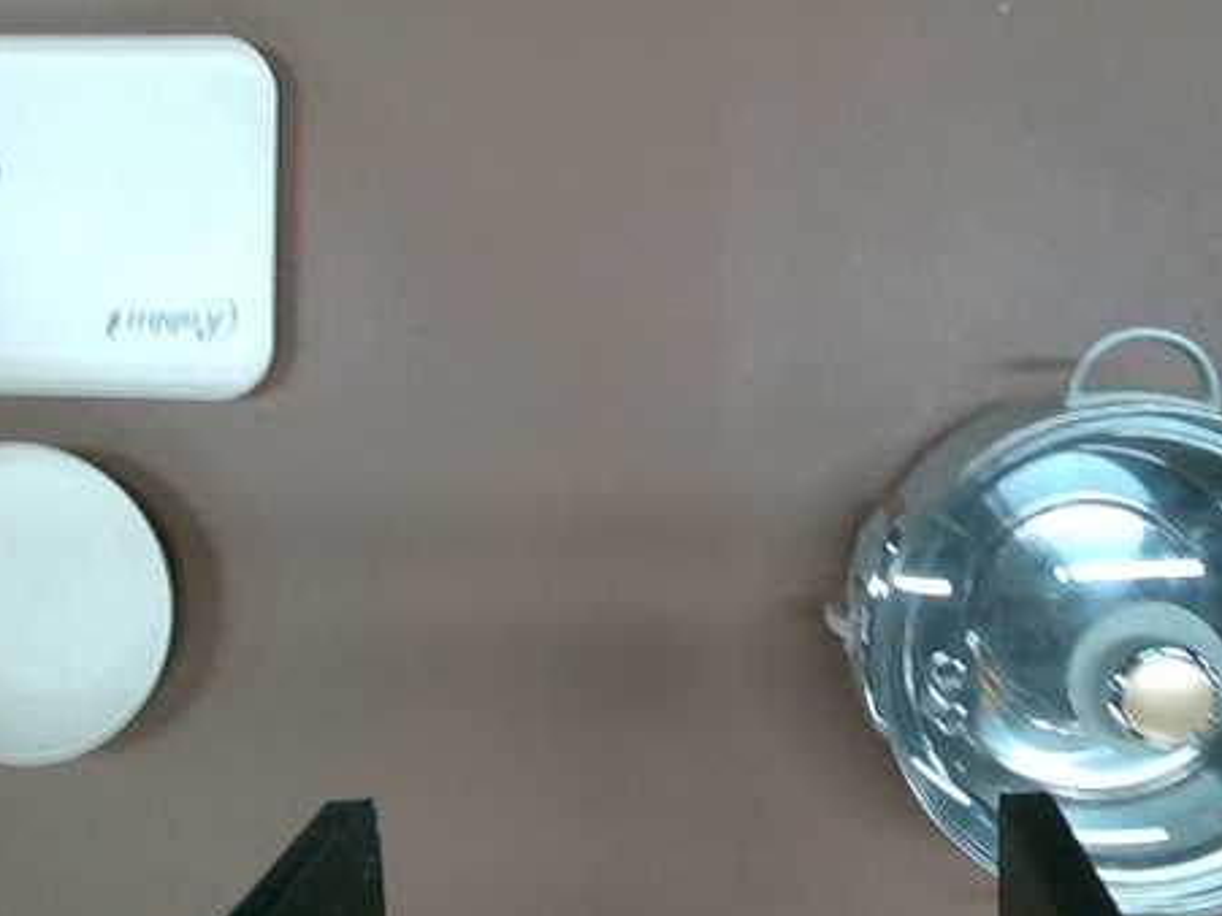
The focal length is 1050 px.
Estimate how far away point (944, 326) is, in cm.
61.7
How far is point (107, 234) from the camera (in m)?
0.65
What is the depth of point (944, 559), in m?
0.55
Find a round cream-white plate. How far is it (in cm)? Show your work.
Pixel: (23, 605)
Opposite edges: (31, 443), (31, 765)
Apparent size = 765 - 443 = 322 px
True size ≈ 20.6 cm
Distance = focal length * true size / apparent size = 1050 * 20.6 / 322 = 67.2 cm
